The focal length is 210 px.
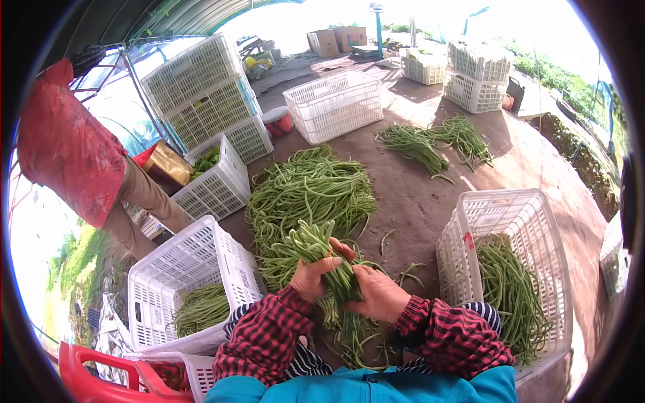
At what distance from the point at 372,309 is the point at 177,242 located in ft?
2.63

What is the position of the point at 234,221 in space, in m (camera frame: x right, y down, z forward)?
(-0.516, 0.106, 1.140)

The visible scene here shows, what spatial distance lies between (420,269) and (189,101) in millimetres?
1518

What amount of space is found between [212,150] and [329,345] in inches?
45.93

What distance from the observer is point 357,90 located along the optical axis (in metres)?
1.17

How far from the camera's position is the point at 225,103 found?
3.569 ft

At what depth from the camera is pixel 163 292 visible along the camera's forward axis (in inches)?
30.39

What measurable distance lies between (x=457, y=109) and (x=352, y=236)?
4.596 ft

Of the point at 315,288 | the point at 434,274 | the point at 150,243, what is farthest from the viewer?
the point at 150,243

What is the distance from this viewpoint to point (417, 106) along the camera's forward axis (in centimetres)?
140.4

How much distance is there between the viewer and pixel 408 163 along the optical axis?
1.08m

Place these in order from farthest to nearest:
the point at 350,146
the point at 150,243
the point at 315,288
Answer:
1. the point at 350,146
2. the point at 150,243
3. the point at 315,288

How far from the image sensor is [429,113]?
1.31 m

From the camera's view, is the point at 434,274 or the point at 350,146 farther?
the point at 350,146

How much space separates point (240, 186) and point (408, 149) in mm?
970

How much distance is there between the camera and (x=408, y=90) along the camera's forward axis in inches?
64.15

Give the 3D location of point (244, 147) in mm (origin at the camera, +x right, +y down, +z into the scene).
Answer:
(-503, -361, 1237)

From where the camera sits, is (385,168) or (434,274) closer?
(434,274)

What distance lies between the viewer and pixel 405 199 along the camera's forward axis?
923 millimetres

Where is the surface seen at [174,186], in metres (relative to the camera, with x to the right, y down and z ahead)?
(-0.990, -0.111, 1.121)

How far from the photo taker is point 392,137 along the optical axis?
1.17m

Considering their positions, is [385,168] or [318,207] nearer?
[318,207]

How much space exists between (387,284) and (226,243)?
0.61m
